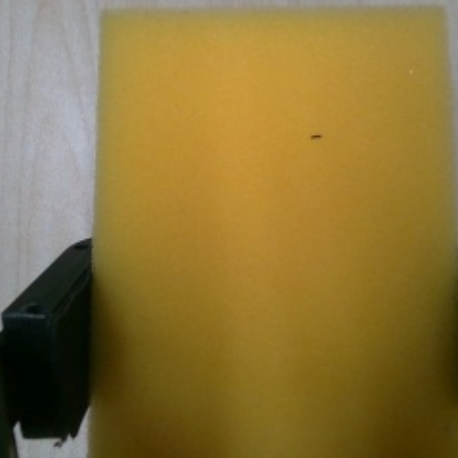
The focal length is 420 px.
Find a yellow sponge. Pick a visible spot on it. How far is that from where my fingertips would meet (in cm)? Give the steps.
Where the fingertips would meet: pixel (255, 252), depth ≈ 11.2 cm
Yellow sponge: pixel (277, 323), depth ≈ 7.3 cm
Ahead = object depth - fingertip depth = 7.3 - 11.2 = -3.9 cm
Right of the fingertips ≈ 0.1 cm
Down from the fingertips ≈ 1.0 cm
Total distance = sqrt(ahead^2 + right^2 + down^2) = sqrt((-3.9)^2 + 0.1^2 + 1.0^2) = 4.0 cm
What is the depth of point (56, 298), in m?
0.068
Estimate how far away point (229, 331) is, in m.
0.073
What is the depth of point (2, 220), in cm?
12.9
